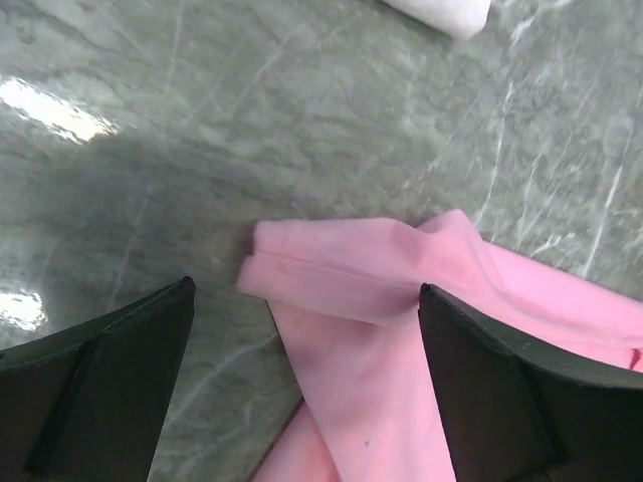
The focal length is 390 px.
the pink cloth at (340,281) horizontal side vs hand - Right
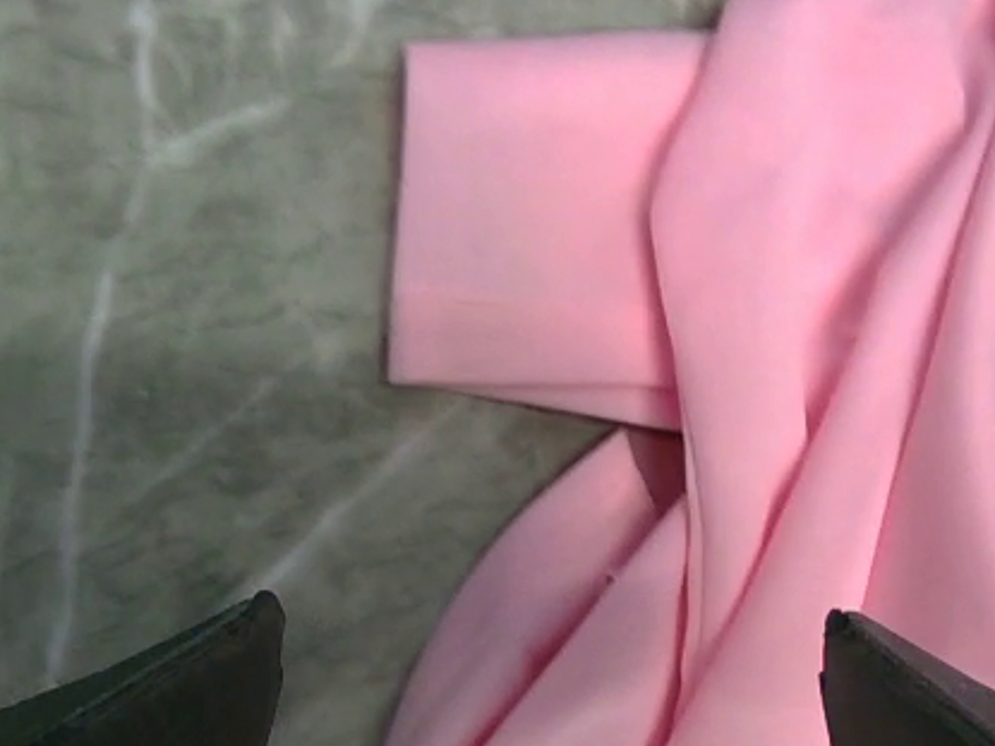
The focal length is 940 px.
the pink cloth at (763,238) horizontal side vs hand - Right
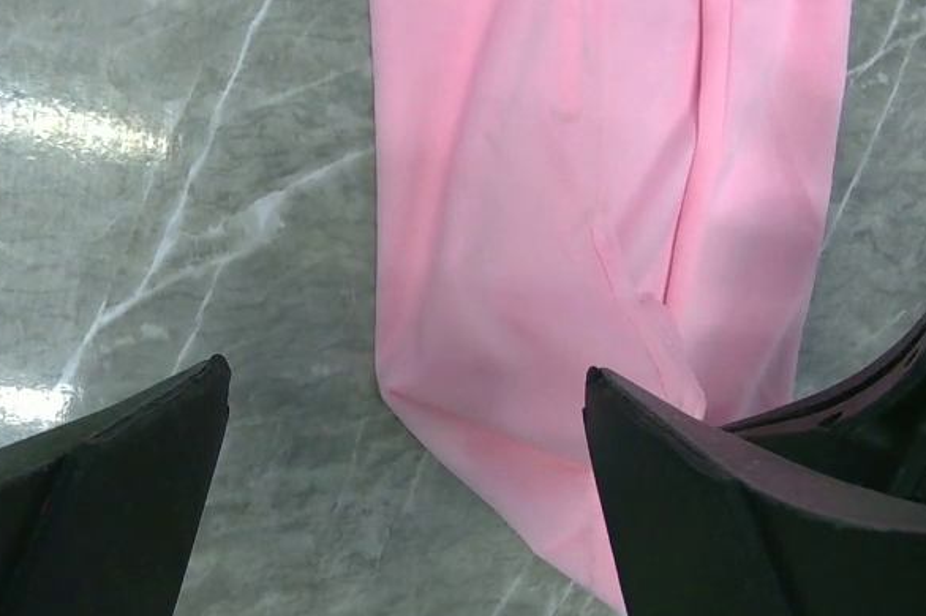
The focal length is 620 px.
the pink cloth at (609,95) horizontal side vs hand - Right
